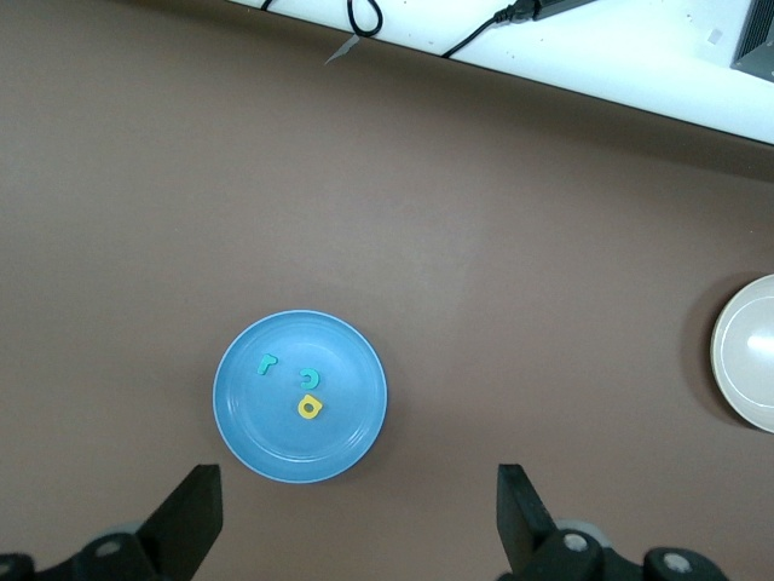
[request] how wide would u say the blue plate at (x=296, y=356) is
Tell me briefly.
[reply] The true width of the blue plate at (x=296, y=356) is 199 mm.
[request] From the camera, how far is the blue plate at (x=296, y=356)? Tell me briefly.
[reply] The blue plate at (x=296, y=356) is at a depth of 558 mm.
